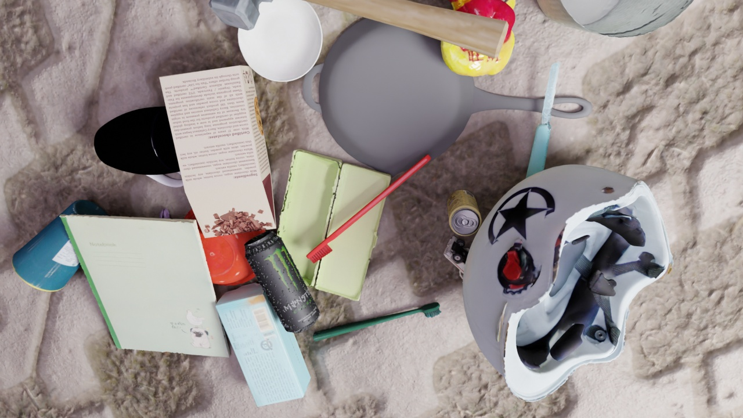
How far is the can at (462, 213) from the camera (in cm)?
66.3
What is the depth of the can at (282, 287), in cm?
70.9
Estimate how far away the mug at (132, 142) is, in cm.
69.2
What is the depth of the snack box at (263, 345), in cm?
76.6
